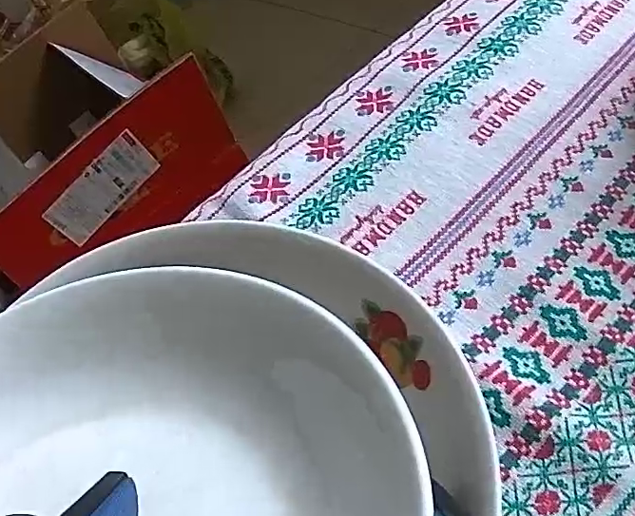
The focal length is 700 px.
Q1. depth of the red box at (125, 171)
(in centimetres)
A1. approx. 75.4cm

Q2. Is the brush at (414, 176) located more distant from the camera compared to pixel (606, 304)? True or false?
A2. not visible

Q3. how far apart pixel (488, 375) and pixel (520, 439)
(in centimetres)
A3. approx. 2.1cm

